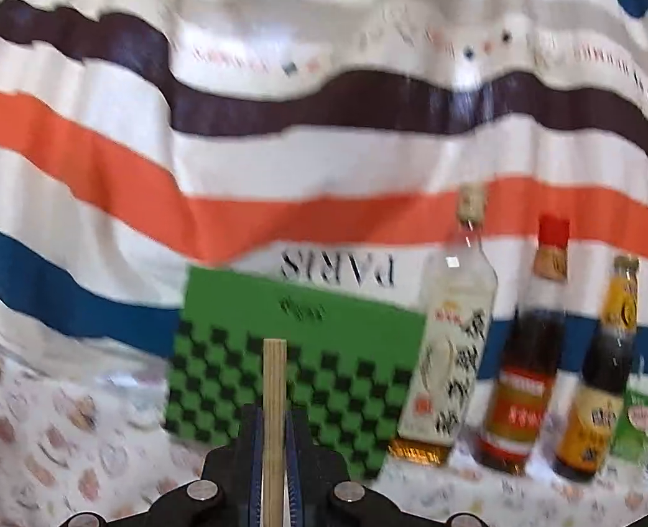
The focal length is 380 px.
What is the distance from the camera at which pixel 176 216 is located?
327mm

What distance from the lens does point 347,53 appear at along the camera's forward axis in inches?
12.58

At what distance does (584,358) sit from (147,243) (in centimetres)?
45.7

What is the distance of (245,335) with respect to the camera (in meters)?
0.256

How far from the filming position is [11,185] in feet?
0.893

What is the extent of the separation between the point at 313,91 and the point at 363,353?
0.771 feet

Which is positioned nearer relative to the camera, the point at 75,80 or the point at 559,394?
the point at 75,80

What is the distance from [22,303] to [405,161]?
0.400 meters

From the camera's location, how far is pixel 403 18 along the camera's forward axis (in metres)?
0.314

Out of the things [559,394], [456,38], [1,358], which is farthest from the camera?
[456,38]

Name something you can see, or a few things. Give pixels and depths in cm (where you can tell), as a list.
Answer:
- small green carton (641, 422)
- striped curtain (271, 164): 33.1 cm

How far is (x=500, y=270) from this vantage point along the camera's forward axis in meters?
0.346

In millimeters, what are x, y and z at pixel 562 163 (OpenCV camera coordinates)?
(278, -123, 371)

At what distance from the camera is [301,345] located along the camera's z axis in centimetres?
25.6

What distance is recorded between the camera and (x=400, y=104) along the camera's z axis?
13.57 inches

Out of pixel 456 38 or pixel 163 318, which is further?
pixel 456 38

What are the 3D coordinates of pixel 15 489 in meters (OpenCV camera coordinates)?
(-0.336, 0.242, 0.262)

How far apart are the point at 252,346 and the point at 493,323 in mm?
232
